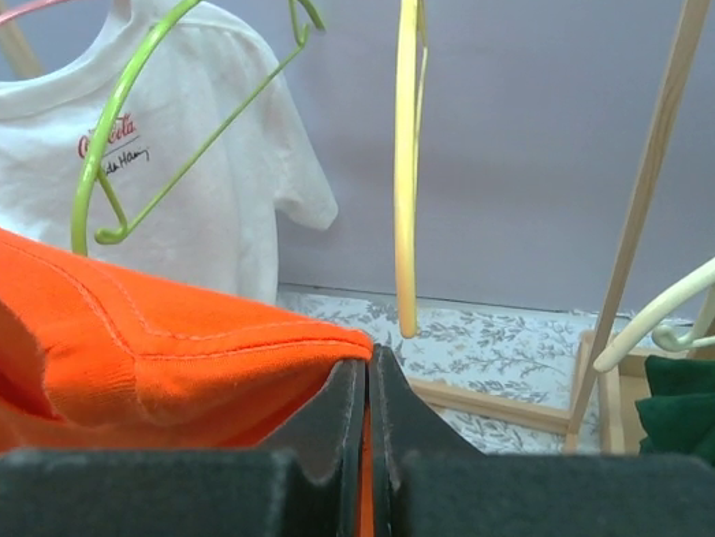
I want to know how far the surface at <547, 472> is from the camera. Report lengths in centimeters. 3.2 cm.
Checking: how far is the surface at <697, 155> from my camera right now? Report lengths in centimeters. 61.8 cm.
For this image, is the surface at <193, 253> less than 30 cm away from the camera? No.
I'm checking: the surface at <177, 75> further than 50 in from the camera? No.
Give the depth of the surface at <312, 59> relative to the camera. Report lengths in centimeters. 66.0 cm.
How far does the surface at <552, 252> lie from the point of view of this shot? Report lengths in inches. 30.3 in.
